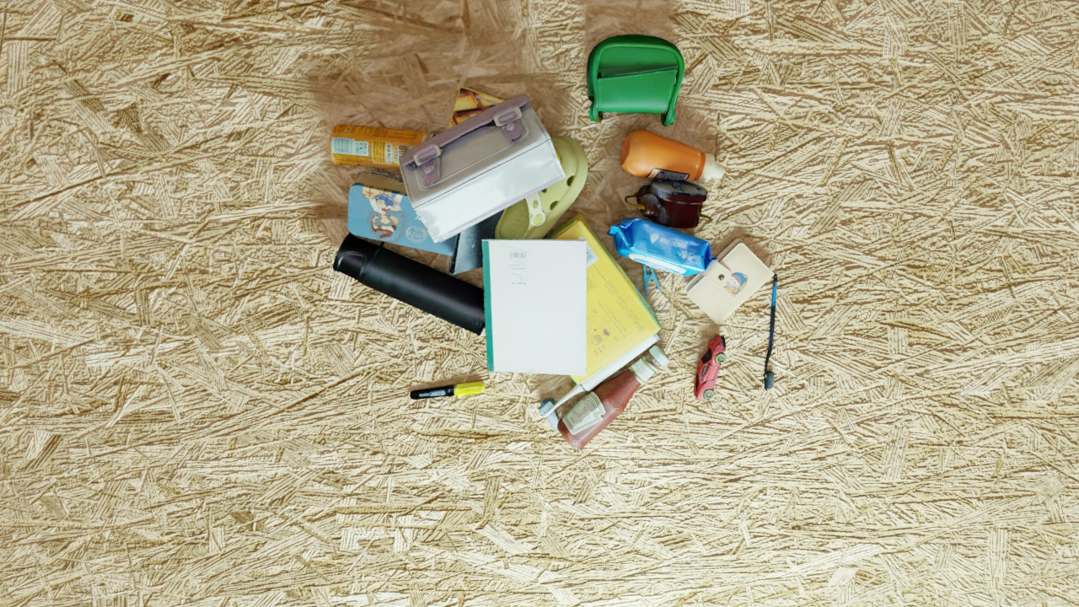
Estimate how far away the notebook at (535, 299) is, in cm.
112.1
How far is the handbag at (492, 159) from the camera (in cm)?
102.9
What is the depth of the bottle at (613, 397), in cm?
121.5
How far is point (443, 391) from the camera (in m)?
1.238
